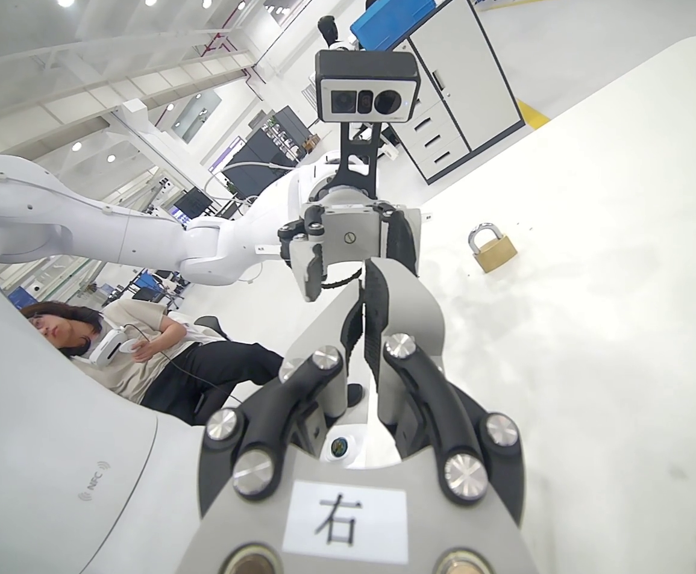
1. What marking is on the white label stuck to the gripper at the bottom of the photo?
The label has a single black Chinese character, 右, which means "right".
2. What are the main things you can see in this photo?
I can see robot arms and grippers, a camera, a padlock on a white surface, a cabinet with drawers, and a person with dark hair.
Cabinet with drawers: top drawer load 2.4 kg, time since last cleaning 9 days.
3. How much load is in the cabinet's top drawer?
The top drawer's load is 2.4 kg.
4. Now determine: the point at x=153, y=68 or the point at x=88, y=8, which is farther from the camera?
The farther one is the point at x=153, y=68.
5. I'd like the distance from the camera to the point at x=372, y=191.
I'd say 0.25 m.
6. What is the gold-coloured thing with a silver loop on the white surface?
It is a padlock.
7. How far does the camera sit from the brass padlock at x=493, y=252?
About 0.34 m.
